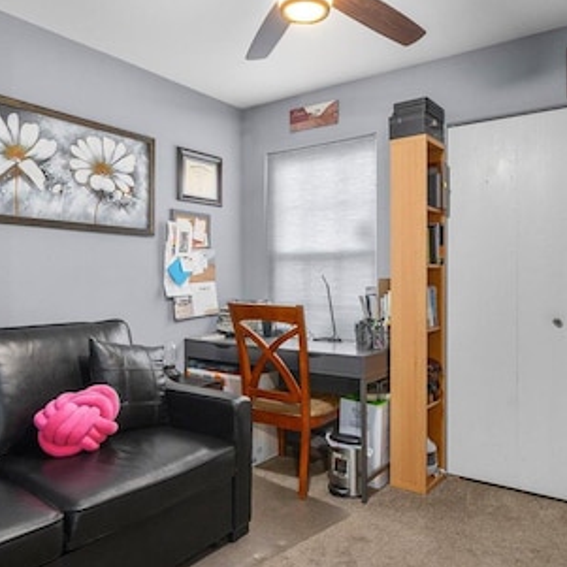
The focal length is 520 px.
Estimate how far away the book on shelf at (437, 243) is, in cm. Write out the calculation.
Edges: (436, 223), (436, 265)
Real size ≈ 24.7 cm
Size in pixels = 265 − 223 = 42 px
Distance = focal length × real size ÷ size in pixels = 520 × 24.7 ÷ 42 = 305.8 cm
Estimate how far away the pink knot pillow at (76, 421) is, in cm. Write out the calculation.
Edges: (33, 421), (117, 421)
Real size ≈ 33.1 cm
Size in pixels = 117 − 33 = 84 px
Distance = focal length × real size ÷ size in pixels = 520 × 33.1 ÷ 84 = 204.9 cm
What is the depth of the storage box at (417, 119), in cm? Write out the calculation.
Edges: (388, 120), (445, 120)
Real size ≈ 32.5 cm
Size in pixels = 445 − 388 = 57 px
Distance = focal length × real size ÷ size in pixels = 520 × 32.5 ÷ 57 = 296.5 cm
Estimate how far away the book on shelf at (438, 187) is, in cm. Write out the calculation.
Edges: (438, 164), (438, 209)
Real size ≈ 26.4 cm
Size in pixels = 209 − 164 = 45 px
Distance = focal length × real size ÷ size in pixels = 520 × 26.4 ÷ 45 = 305.1 cm
